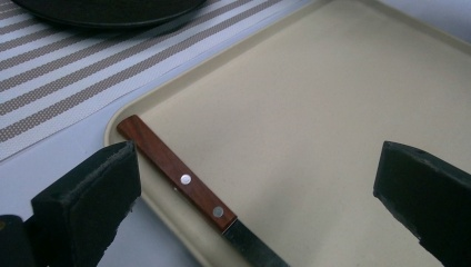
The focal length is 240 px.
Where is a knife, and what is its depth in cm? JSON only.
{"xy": [256, 251], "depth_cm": 13.3}
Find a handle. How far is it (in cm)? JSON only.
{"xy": [132, 128], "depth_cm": 16.1}
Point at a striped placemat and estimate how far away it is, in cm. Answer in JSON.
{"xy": [71, 68], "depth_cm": 19.9}
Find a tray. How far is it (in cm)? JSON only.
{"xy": [347, 79], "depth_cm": 23.8}
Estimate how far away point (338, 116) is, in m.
0.207
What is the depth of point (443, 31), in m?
0.301
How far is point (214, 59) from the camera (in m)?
0.213
